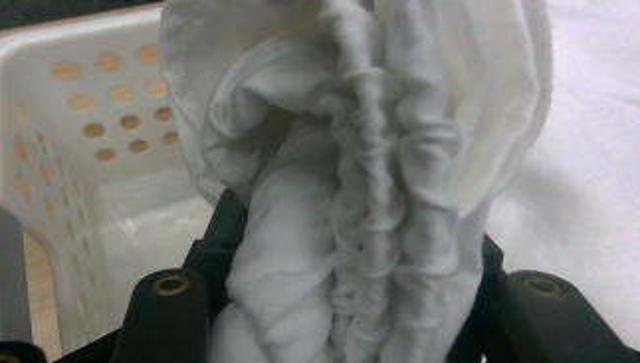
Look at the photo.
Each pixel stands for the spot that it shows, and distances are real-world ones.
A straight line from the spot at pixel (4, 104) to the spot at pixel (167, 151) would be 8 cm long.
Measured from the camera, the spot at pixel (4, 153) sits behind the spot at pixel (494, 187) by 5 cm.
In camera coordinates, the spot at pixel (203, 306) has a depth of 7 cm.
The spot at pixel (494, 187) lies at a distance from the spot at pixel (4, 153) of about 13 cm.
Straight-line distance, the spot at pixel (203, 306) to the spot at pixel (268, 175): 3 cm.
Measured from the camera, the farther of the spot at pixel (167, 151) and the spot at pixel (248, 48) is the spot at pixel (167, 151).
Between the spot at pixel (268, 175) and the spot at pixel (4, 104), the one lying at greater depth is the spot at pixel (4, 104).
